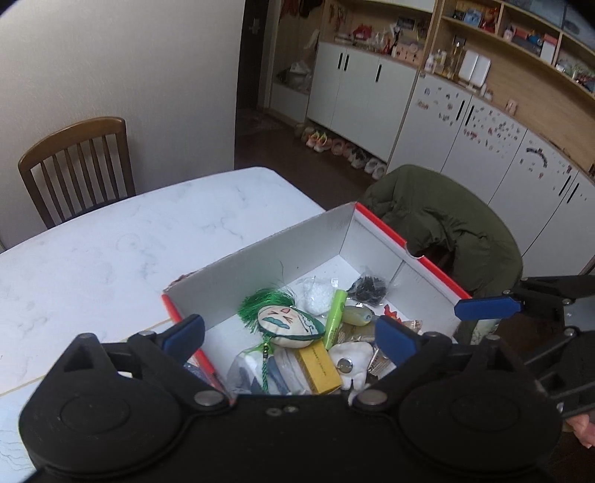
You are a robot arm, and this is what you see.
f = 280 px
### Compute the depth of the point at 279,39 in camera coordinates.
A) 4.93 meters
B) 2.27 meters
B)

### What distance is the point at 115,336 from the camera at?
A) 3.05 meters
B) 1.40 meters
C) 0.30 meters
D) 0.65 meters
C)

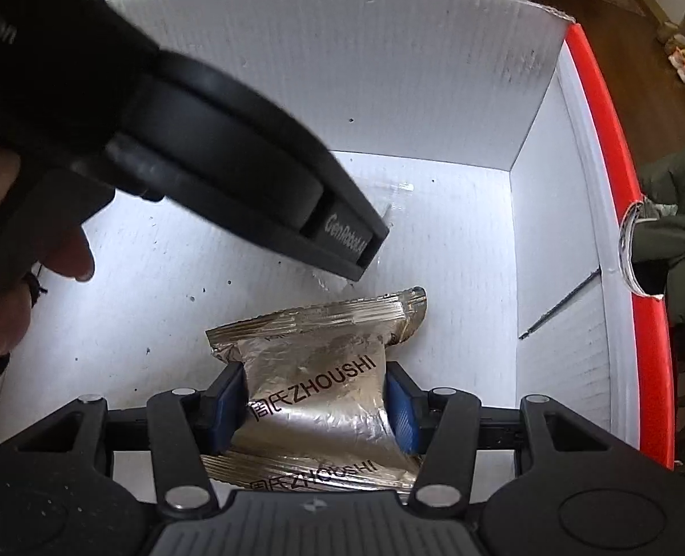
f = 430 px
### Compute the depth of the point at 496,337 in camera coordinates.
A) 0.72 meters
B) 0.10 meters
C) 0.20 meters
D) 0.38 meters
C)

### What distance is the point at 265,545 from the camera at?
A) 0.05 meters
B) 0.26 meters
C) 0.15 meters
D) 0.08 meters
A)

